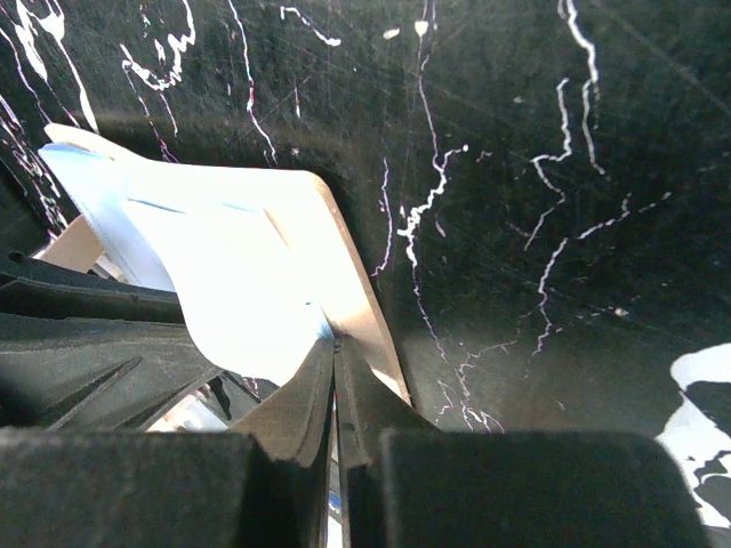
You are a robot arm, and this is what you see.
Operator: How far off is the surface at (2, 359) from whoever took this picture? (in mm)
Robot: ~148mm
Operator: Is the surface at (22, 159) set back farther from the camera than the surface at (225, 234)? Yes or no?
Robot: yes
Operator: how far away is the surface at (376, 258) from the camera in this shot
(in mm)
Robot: ~114mm
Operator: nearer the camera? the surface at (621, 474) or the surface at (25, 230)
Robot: the surface at (621, 474)
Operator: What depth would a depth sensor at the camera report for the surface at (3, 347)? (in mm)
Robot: ~138mm
